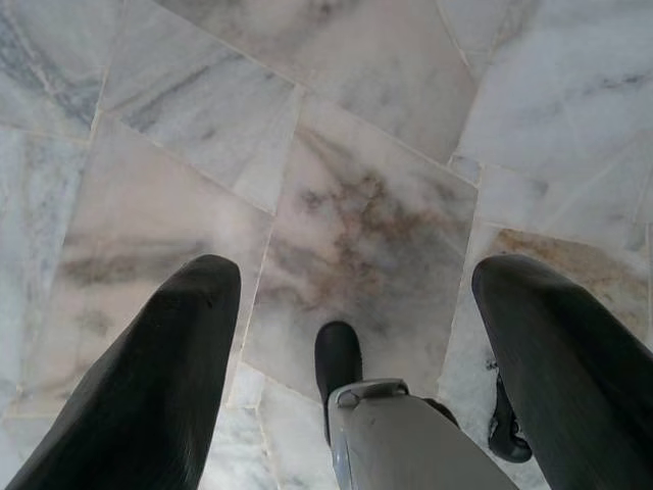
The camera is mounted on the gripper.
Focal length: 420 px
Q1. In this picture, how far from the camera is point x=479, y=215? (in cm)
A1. About 65.6 centimeters.

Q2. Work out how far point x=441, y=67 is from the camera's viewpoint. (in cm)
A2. About 66.5 centimeters.

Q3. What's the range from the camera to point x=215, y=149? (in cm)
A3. About 64.7 centimeters.

